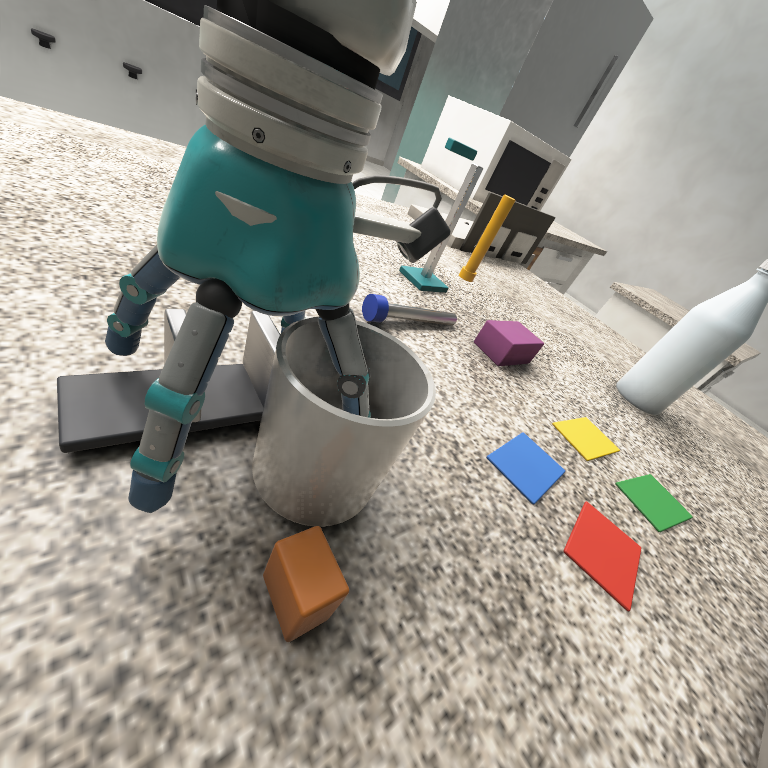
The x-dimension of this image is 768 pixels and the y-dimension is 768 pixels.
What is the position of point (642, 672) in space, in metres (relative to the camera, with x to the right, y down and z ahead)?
(0.150, 0.167, 0.206)

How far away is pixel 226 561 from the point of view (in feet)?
0.555

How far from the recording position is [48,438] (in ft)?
0.593

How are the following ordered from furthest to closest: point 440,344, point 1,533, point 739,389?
point 739,389
point 440,344
point 1,533

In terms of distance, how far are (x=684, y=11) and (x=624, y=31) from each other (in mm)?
2275

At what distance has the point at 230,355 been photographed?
10.84 inches

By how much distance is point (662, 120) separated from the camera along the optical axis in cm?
389.9

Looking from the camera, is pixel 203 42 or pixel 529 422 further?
pixel 529 422

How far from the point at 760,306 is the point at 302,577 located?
56.2 centimetres

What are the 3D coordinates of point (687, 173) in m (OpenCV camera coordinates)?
(3.230, -2.241, 3.786)

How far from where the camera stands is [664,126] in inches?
153.20

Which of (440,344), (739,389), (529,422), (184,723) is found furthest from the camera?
(739,389)

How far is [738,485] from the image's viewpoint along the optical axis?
437 millimetres

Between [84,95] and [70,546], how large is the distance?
5.875 feet

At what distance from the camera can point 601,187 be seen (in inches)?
173.95

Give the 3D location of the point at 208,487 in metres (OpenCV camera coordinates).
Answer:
(-0.095, 0.056, 0.192)

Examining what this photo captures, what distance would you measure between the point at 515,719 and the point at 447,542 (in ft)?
0.273

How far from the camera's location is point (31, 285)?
253 millimetres

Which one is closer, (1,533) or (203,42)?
(203,42)

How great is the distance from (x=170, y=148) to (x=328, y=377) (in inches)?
24.57

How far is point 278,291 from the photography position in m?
0.129

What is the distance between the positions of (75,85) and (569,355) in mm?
1795

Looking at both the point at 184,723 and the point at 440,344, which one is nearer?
the point at 184,723
